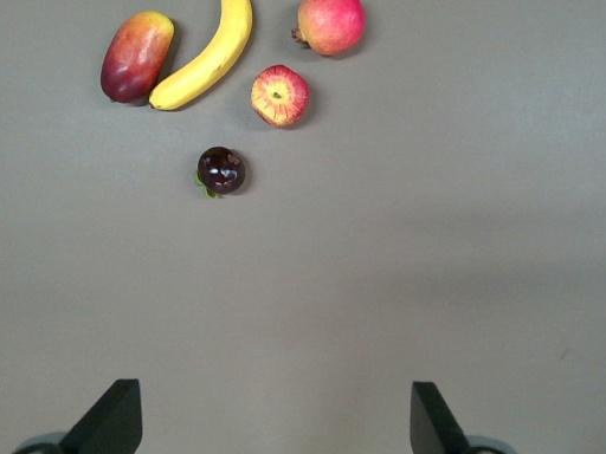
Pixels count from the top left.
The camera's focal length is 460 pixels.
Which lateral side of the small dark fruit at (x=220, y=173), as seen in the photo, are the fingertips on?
right

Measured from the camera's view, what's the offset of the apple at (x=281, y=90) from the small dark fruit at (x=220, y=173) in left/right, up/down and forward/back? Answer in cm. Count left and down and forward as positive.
-8, -9, -3

